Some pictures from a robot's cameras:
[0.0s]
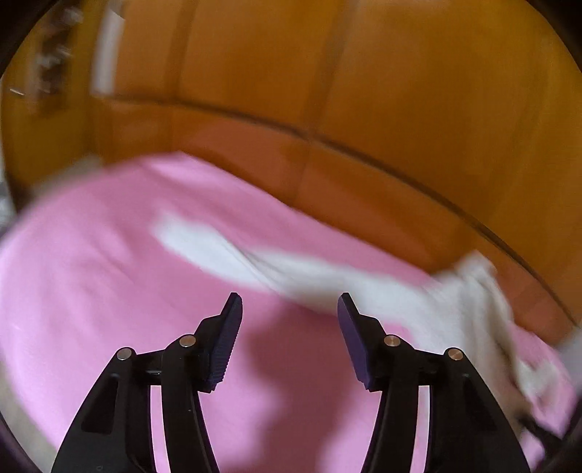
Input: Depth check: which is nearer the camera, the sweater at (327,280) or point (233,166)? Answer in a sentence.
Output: That would be the sweater at (327,280).
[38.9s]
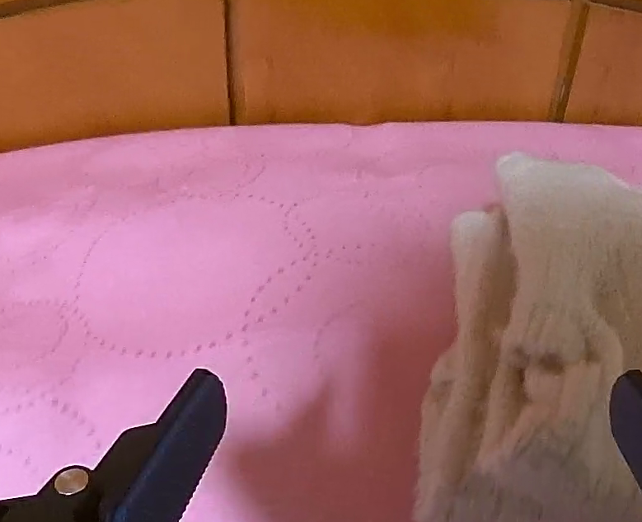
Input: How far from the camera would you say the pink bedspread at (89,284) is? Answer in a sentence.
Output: The depth is 13.1 inches.
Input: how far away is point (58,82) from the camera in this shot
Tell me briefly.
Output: 20.4 inches or so.
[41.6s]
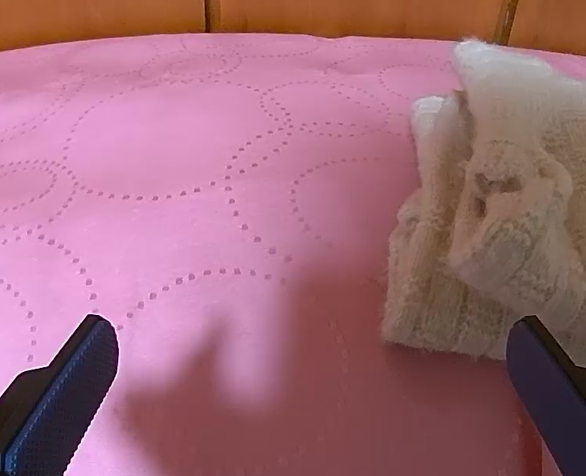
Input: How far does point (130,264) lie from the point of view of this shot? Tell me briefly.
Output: Somewhere near 9.7 inches.
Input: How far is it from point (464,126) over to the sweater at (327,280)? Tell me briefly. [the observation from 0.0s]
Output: Just about 15.1 inches.
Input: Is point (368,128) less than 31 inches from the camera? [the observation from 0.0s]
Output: Yep
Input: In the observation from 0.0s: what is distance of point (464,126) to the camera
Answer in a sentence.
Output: It's about 10.8 inches away.
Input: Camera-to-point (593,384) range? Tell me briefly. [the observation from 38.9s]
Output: Approximately 6.1 inches.
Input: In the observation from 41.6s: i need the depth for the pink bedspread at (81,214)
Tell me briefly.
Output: Estimated at 10.7 inches.
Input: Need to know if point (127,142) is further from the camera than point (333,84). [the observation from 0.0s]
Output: Yep
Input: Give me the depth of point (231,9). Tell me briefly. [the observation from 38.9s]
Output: Roughly 19.2 inches from the viewpoint.
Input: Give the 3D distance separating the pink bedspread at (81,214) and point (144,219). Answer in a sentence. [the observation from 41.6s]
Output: The distance is about 1.7 inches.
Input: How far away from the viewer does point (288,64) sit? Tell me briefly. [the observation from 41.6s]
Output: Maybe 18.3 inches.
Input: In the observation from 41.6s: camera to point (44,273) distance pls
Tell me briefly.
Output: 9.3 inches from the camera.
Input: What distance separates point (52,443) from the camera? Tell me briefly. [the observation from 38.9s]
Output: 9.0 inches, roughly.
